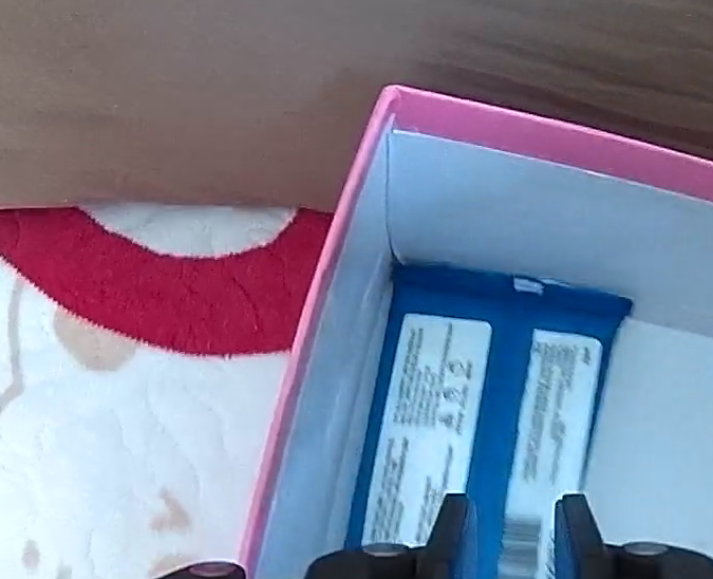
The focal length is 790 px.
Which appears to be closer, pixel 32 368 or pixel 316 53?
pixel 316 53

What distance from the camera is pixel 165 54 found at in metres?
0.223

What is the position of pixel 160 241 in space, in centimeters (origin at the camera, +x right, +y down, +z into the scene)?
(-7.5, -1.9, 29.5)

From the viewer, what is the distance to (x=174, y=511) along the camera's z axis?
260 mm

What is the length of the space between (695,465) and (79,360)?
0.227m

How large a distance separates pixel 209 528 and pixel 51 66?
15.9cm

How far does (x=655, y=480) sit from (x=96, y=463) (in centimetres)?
19.8

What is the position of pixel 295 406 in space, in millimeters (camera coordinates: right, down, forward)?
(-14, 25, 172)

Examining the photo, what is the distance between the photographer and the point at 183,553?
0.255m

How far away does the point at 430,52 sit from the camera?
208 millimetres

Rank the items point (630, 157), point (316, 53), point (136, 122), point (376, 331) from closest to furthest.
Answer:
point (630, 157) → point (316, 53) → point (136, 122) → point (376, 331)

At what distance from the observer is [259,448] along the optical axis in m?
0.266

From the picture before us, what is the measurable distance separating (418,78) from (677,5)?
0.073m

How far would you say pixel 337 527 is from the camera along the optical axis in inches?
9.43

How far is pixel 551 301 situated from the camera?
26.3cm

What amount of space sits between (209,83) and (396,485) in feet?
0.444

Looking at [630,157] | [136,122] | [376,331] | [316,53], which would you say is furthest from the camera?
[376,331]

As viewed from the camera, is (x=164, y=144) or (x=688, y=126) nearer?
(x=688, y=126)

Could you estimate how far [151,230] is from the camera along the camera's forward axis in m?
0.297

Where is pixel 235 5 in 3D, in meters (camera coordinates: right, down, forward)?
(-0.036, -0.078, 0.209)

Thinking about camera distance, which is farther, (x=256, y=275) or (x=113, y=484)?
(x=256, y=275)

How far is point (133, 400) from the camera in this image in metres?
0.274

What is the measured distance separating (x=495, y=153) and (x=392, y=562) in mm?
126
